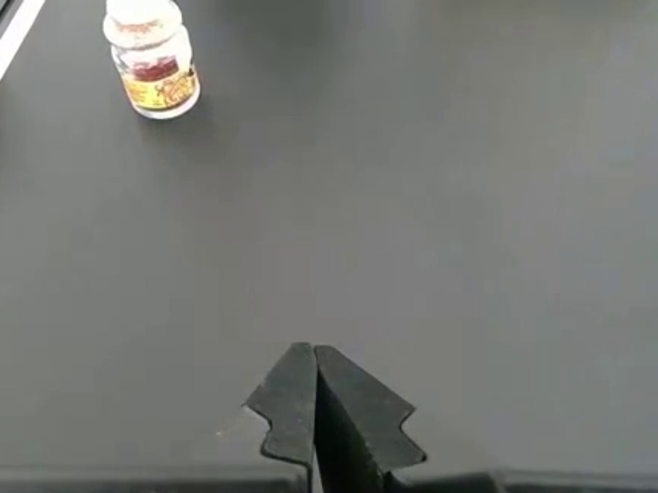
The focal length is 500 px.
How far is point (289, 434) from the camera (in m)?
0.065
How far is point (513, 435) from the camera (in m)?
0.194
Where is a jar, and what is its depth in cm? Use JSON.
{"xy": [147, 32], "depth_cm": 23.7}
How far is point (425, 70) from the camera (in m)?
0.286
